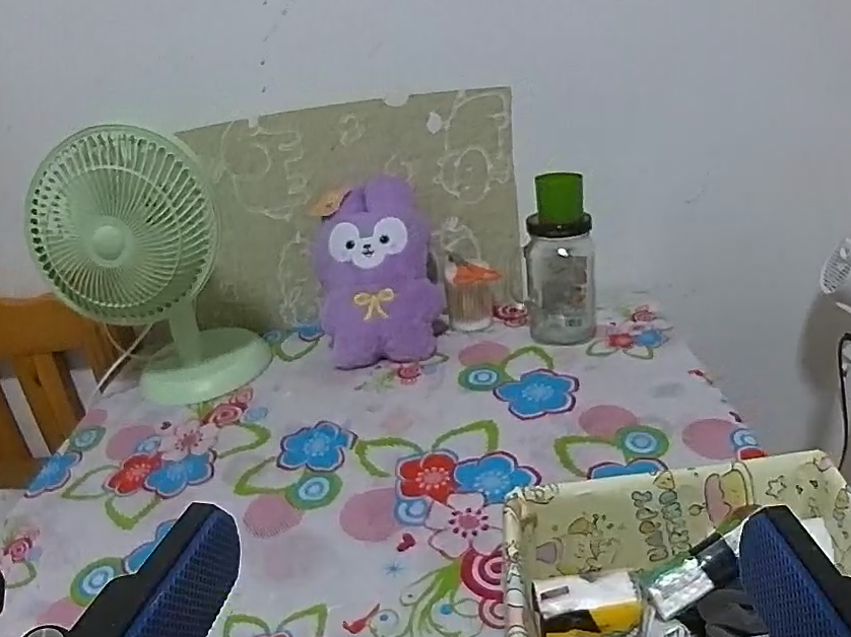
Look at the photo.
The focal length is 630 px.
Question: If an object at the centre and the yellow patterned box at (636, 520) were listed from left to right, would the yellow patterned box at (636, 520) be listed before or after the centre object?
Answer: after

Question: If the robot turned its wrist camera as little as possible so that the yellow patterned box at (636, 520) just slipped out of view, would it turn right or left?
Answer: left

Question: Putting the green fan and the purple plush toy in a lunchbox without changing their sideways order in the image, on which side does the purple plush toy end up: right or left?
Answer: right

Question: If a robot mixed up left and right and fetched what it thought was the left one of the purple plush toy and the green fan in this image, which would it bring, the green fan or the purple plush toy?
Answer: the purple plush toy

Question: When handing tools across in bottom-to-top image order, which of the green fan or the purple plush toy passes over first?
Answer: the purple plush toy

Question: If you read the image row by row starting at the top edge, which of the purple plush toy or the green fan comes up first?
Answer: the green fan

